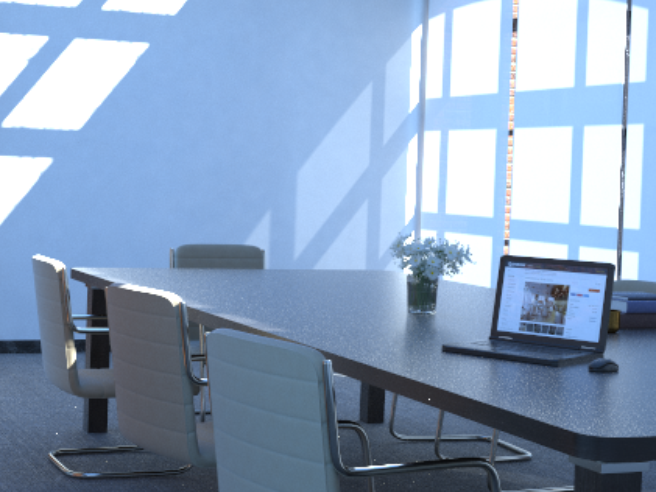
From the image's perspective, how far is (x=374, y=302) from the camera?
564 cm

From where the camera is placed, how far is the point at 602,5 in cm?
859

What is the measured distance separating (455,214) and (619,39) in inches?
87.2

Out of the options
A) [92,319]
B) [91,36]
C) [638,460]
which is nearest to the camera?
[638,460]

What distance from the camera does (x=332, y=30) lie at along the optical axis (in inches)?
410

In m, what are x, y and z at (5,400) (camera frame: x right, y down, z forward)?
(-1.80, 0.87, 7.64)

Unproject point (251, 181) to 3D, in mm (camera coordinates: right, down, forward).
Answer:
(-569, -481, 10223)

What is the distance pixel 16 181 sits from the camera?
950 cm

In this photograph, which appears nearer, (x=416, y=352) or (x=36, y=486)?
(x=416, y=352)

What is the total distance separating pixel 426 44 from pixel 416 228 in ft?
4.70

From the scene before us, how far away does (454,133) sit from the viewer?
404 inches

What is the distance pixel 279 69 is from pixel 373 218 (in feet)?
4.50

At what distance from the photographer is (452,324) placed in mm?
4918

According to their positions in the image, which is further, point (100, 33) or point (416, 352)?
point (100, 33)

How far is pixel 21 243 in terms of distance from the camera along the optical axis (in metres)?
9.54

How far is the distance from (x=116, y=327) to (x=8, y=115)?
504 cm

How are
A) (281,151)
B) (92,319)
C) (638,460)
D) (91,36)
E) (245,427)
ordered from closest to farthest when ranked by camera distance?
(638,460) → (245,427) → (92,319) → (91,36) → (281,151)

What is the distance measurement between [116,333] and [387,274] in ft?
8.92

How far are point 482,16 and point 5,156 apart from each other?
3.52 meters

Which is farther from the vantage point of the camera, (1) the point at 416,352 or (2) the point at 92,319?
(2) the point at 92,319

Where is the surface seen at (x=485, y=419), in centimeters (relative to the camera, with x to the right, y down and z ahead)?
(36, 40, 321)

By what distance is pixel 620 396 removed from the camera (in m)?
3.41

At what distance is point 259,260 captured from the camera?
25.0ft
